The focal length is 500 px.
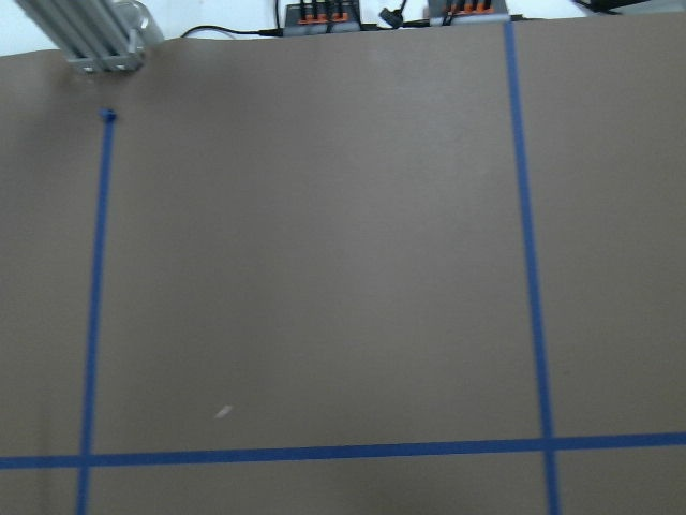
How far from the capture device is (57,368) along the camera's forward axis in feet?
1.451

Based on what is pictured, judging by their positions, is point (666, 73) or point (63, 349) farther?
point (666, 73)

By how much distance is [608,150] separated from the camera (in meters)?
0.463

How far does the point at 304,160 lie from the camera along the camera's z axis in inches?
18.68

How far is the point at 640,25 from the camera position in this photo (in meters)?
0.489

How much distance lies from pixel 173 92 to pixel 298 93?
0.414ft

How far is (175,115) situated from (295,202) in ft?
0.500

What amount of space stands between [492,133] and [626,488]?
32.6 cm

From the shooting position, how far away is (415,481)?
1.343ft

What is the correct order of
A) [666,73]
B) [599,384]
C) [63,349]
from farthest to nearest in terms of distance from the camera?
[666,73] > [63,349] > [599,384]

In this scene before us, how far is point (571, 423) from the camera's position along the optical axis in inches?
16.28

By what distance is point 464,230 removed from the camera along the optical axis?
1.484 ft

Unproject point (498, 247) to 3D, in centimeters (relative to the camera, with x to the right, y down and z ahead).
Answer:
(14.0, -0.8, 44.8)

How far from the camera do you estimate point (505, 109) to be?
476 millimetres

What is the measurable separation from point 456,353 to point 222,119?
0.313m

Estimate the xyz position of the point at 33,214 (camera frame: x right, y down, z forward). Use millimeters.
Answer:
(-298, -40, 475)

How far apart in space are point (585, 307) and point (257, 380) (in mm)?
293

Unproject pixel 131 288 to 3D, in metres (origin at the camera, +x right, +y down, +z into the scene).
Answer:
(-0.196, 0.030, 0.455)

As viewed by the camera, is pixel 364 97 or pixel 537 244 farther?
pixel 364 97

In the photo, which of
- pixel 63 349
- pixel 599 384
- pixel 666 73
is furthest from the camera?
pixel 666 73

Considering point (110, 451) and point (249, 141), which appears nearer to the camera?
point (110, 451)

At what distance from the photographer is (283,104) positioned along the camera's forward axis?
488 millimetres

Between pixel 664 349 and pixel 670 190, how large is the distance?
0.475 ft
